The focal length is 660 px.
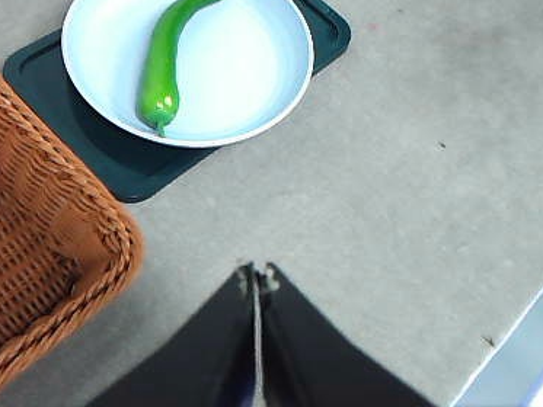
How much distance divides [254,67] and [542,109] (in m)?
0.260

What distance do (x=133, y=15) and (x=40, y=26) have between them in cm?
7.7

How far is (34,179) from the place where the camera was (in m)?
0.429

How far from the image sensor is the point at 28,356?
0.355 meters

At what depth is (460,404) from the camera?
1.503 ft

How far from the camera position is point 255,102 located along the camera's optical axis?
0.533 metres

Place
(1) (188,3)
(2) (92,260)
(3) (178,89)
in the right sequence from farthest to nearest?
(1) (188,3)
(3) (178,89)
(2) (92,260)

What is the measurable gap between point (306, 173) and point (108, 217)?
0.565 ft

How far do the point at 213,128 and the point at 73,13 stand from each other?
14.7cm

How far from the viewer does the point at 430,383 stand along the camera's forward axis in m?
0.458

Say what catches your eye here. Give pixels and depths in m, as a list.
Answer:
- blue plate (256, 77): 0.545 m
- long dark green pepper (169, 55): 0.513 m
- dark tray (73, 115): 0.500 m

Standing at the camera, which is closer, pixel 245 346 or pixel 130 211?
pixel 245 346

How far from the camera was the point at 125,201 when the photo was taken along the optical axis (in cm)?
47.7

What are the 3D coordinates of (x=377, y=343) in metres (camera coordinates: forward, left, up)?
(0.464, -0.073, -0.096)

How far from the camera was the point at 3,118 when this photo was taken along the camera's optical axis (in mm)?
430

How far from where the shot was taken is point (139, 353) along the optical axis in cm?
43.2

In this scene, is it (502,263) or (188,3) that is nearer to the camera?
(502,263)

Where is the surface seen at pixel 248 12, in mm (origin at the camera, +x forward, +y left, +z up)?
(574, 21, 170)
